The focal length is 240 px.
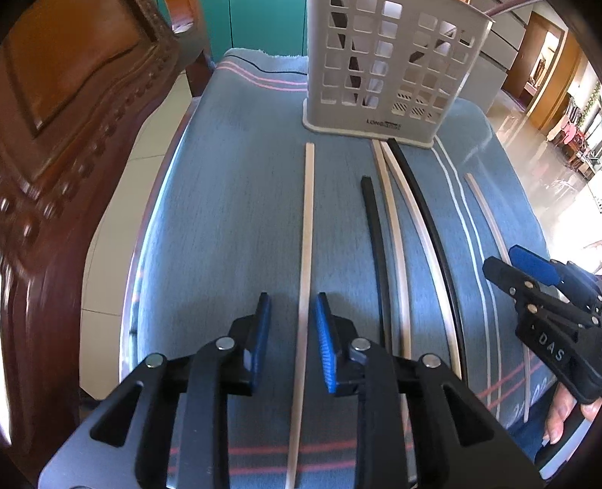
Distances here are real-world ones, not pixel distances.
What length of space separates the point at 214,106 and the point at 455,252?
8.94 inches

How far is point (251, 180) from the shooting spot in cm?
16.2

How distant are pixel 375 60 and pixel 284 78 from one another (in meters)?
0.145

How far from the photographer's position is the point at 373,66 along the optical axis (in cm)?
13.2

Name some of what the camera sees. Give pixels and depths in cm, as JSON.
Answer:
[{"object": "pale wooden chopstick", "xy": [304, 287], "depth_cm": 13.1}]

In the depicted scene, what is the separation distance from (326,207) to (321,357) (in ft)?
0.310

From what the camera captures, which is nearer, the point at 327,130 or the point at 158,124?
the point at 327,130

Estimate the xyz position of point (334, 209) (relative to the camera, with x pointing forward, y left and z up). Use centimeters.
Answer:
(15.6, -2.3, 2.3)

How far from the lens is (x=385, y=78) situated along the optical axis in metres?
0.140

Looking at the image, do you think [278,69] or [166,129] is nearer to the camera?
[278,69]

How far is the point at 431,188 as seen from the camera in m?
0.172

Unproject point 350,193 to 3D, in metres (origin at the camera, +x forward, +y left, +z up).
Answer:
(0.164, -0.035, 0.037)

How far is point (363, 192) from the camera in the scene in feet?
0.533

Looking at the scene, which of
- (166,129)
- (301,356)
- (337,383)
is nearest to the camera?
(337,383)

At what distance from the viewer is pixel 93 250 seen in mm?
547

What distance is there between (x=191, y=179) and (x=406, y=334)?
16.4cm

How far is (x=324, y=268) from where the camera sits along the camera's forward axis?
0.448 ft

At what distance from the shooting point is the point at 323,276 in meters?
0.134
